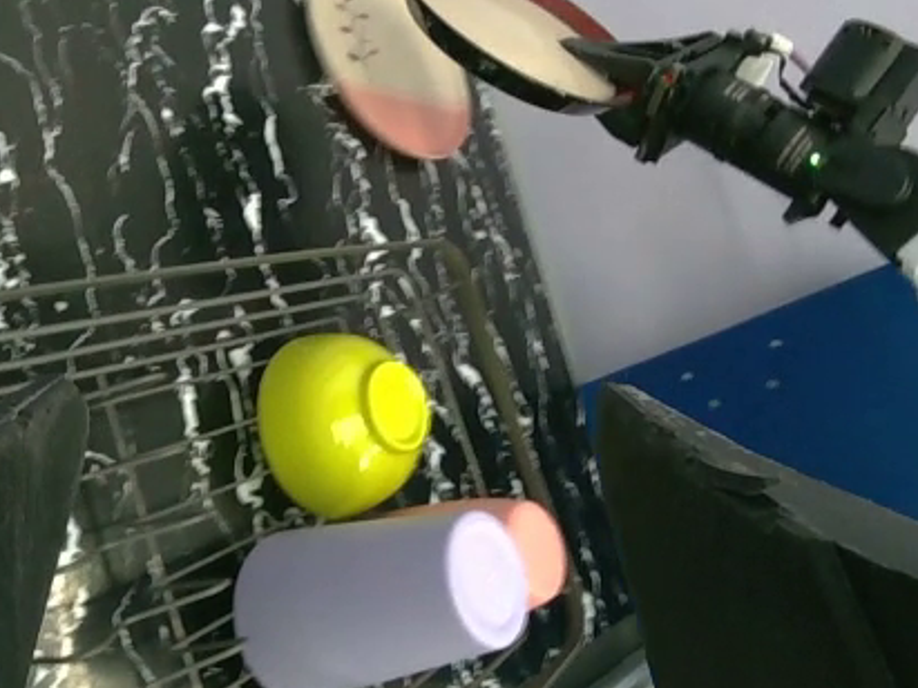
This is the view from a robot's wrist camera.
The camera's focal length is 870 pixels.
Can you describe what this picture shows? A wire rack holding a yellow-green bowl-shaped dish and lavender and coral cups sits on a black surface with white veins, while a black robot arm at the top right holds a round, plate-like item.
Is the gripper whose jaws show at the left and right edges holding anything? No, nothing between its jaws
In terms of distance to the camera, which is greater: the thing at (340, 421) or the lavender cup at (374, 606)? the thing at (340, 421)
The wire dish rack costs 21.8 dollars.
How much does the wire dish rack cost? 21.8 dollars
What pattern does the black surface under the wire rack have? White marble-like veins
